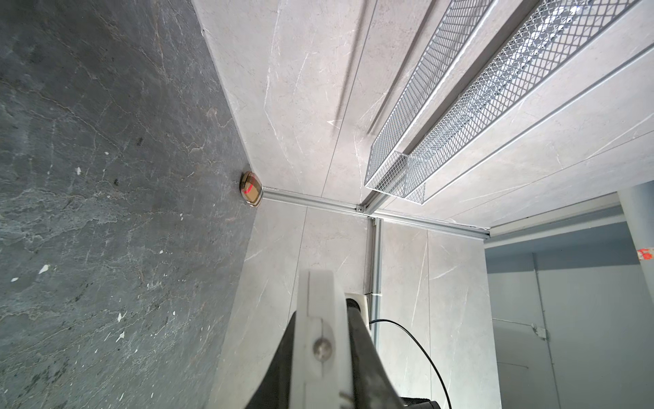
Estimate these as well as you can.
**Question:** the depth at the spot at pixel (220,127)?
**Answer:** 0.418m from the camera.

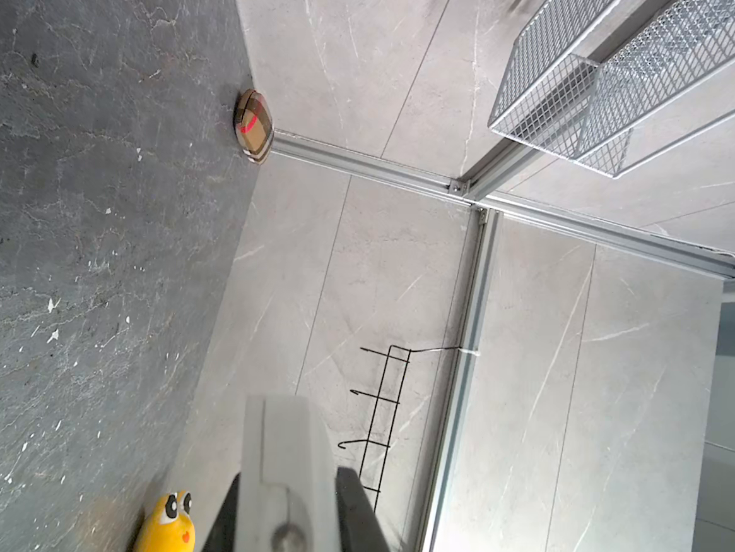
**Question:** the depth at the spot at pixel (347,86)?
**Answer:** 0.632m from the camera.

